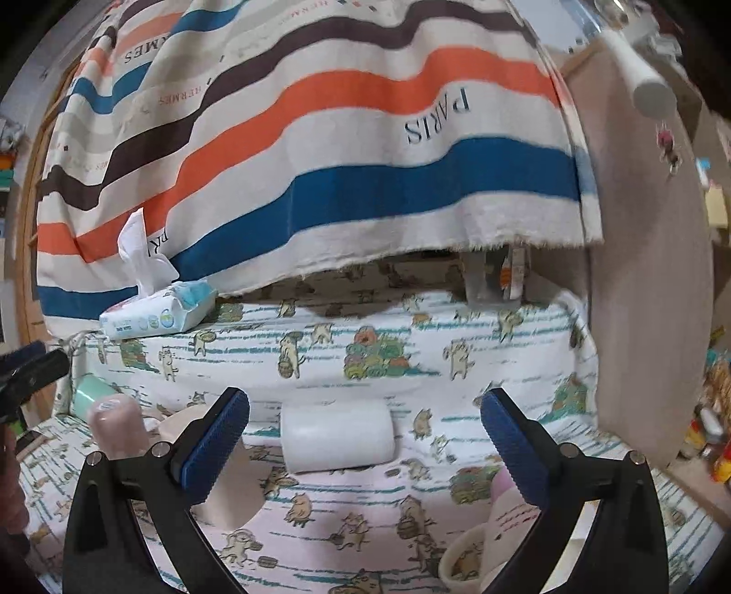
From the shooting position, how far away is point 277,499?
0.733ft

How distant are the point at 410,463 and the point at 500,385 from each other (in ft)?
0.493

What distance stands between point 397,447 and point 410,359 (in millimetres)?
109

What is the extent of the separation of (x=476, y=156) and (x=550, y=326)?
23.2cm

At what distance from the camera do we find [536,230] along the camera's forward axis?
0.796 feet

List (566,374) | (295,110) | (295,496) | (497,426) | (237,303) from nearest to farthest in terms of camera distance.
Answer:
(497,426) → (295,496) → (295,110) → (566,374) → (237,303)

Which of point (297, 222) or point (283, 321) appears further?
point (283, 321)

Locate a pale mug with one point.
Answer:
(484,539)

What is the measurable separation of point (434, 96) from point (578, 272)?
307mm

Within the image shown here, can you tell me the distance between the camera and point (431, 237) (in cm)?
33.7

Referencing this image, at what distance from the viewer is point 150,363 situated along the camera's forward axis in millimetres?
332

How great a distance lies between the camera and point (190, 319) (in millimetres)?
346

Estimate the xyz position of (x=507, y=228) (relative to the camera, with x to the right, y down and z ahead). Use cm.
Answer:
(13.9, -7.8, 24.3)

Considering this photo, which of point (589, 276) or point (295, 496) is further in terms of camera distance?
point (589, 276)

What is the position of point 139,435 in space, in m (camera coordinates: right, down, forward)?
(-0.272, 0.152, 0.229)

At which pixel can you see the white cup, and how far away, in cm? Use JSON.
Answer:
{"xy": [337, 436], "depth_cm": 25.2}

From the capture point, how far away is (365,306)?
399mm

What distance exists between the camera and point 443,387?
12.71 inches

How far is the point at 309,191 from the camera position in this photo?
0.915 ft
